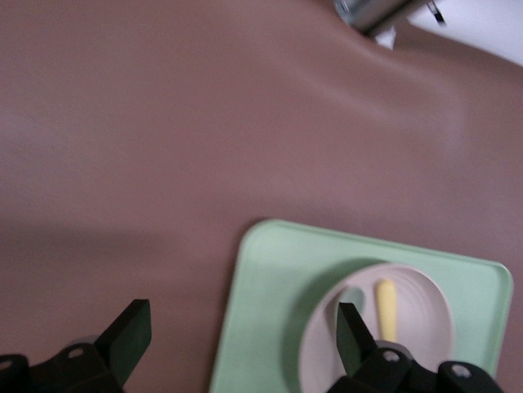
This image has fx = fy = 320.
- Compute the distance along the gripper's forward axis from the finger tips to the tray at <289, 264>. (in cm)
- About 16.2 cm along the axis.
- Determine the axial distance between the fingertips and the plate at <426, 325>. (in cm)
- Roughly 19.5 cm ahead of the tips.
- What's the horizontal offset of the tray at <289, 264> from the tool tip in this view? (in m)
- Something like 0.036 m right.
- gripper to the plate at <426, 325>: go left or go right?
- Should be right.
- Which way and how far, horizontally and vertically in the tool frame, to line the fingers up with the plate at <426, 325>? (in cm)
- Move 20.0 cm right and 10.2 cm down.
